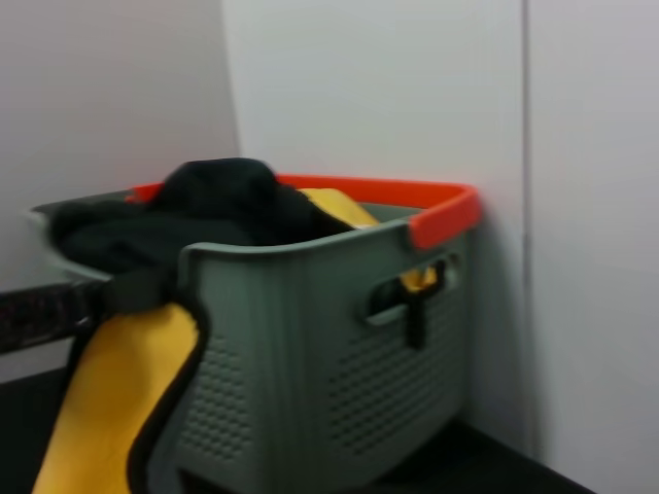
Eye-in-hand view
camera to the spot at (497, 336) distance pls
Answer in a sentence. The z-distance from the camera to the spot at (497, 336) is 54.9 centimeters.
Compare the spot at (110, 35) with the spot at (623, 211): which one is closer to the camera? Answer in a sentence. Comparing the spot at (110, 35) with the spot at (623, 211), the nearer to the camera is the spot at (623, 211).
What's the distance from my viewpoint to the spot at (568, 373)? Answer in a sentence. Along the camera's viewing axis, the spot at (568, 373) is 50.6 centimeters out.
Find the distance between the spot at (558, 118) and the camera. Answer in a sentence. The photo places the spot at (558, 118) at a depth of 46.7 centimeters.
